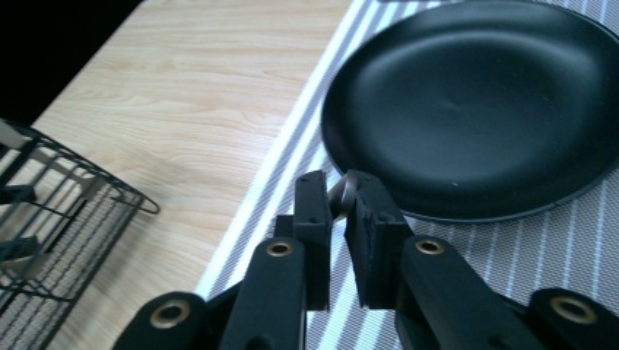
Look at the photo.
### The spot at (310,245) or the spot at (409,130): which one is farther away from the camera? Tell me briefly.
The spot at (409,130), it's more distant.

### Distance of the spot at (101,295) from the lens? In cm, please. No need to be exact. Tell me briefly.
Maybe 30cm.

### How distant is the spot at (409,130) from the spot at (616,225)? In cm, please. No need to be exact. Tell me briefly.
14cm

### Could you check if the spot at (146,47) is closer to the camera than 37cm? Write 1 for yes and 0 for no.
0

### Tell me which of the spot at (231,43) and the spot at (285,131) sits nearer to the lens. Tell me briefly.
The spot at (285,131) is the nearer one.

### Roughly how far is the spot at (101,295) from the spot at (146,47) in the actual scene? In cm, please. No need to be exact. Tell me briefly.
About 41cm, straight-line.

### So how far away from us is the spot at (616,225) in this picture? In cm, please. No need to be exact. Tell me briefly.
It's about 18cm away.

